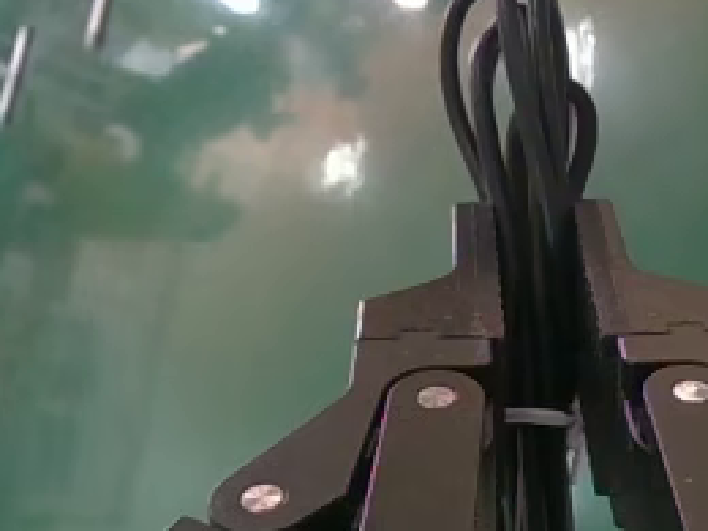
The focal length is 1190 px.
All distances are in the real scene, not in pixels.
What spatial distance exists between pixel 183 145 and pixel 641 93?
1796mm

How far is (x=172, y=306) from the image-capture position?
10.348 ft

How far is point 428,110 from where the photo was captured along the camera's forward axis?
7.912 feet

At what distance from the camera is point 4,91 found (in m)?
5.104

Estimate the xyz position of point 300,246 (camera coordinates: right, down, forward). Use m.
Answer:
(-0.112, -0.045, 2.687)

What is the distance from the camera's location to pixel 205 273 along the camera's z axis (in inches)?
120.68

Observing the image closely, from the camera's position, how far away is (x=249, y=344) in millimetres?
2744

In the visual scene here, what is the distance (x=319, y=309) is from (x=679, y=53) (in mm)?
986

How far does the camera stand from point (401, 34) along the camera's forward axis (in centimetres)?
260.5

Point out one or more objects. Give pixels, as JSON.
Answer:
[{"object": "mouse cord", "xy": [529, 72]}]

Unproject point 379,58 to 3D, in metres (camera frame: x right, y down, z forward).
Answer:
(0.064, -0.465, 2.646)

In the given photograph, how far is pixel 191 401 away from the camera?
2.914 m

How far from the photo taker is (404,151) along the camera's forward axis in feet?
8.004

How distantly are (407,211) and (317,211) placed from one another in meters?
0.364
